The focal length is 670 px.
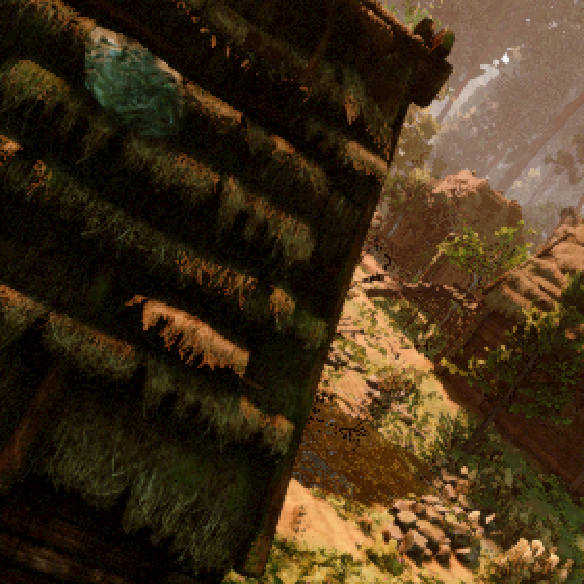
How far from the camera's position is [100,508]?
536 cm

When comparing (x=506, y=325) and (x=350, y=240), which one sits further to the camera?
(x=506, y=325)

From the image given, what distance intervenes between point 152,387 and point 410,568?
9864 mm

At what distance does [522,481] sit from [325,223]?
51.5ft

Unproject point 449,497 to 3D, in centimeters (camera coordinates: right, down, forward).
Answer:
(426, 558, 1737)

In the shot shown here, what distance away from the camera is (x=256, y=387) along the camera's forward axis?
6.00m

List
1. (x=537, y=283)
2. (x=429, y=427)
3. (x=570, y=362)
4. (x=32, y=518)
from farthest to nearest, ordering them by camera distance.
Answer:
1. (x=537, y=283)
2. (x=429, y=427)
3. (x=570, y=362)
4. (x=32, y=518)

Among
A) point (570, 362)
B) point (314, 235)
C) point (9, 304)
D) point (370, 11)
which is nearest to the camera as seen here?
point (9, 304)

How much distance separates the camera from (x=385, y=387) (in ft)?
67.1

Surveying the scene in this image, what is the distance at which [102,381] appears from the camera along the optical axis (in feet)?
18.0

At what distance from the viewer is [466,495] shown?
17883mm

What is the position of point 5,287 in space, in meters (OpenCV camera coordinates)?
(-2.22, -0.01, 5.21)

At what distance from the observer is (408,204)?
124 ft

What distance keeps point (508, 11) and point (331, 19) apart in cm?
7914

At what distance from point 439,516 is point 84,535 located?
11701 millimetres

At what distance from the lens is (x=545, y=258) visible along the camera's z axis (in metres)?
23.2

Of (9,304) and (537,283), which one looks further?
(537,283)

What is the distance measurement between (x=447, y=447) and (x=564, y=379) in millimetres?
3891

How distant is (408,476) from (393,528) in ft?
13.7

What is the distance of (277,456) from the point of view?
5.88m

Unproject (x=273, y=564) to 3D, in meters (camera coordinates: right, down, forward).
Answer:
(-0.31, 4.67, 10.95)

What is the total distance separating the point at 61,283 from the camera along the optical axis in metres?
5.57

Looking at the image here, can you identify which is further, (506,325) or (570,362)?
(506,325)
